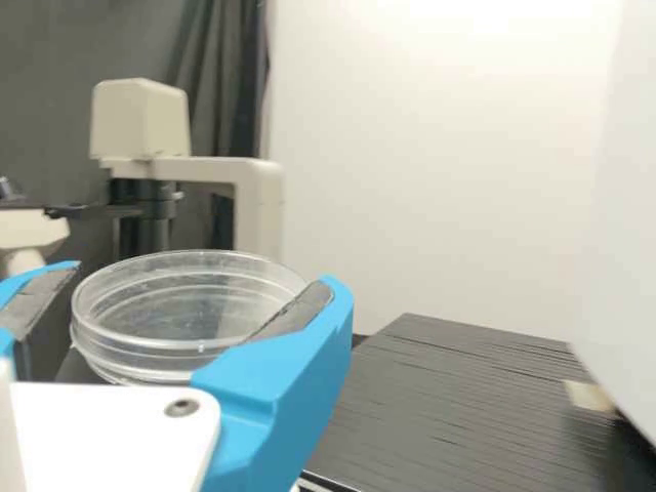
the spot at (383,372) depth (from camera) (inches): 21.5
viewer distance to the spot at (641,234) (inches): 15.2
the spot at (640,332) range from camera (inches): 14.6
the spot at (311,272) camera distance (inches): 51.8
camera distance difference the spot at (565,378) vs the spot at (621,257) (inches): 5.8
